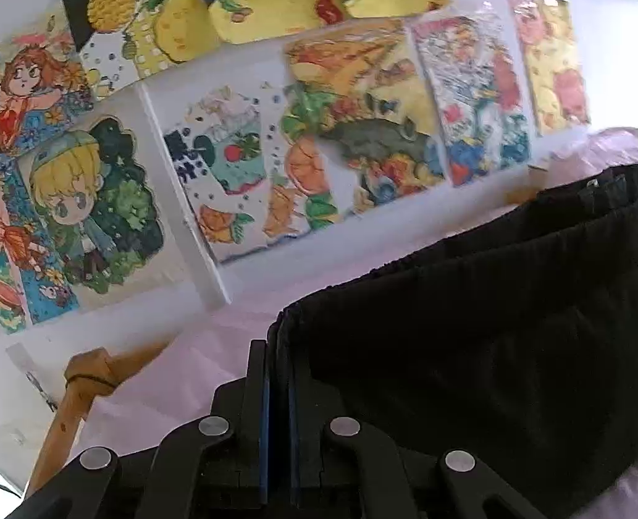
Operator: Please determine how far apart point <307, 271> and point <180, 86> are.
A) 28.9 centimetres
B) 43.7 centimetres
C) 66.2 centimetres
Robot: B
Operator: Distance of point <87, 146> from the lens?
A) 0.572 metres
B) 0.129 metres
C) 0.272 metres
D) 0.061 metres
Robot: A
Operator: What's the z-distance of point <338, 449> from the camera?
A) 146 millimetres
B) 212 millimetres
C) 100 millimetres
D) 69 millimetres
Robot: D
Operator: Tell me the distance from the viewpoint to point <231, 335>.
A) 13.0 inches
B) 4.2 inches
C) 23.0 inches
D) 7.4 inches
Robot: C
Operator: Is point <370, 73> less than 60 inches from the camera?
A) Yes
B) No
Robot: A
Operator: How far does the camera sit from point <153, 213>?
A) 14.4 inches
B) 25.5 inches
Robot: B
